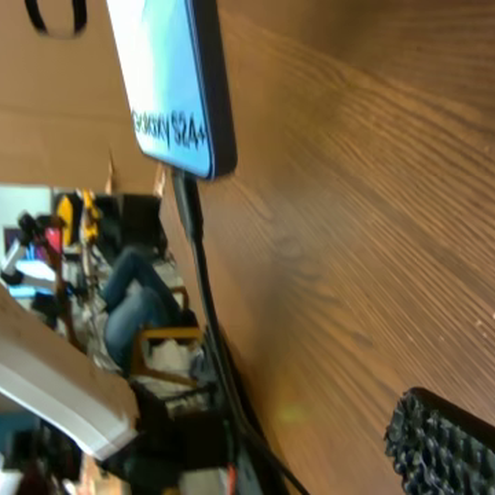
Quick one: fingertip distance to the phone? Report lengths in centimeters.
Answer: Around 9.4 centimeters to the phone.
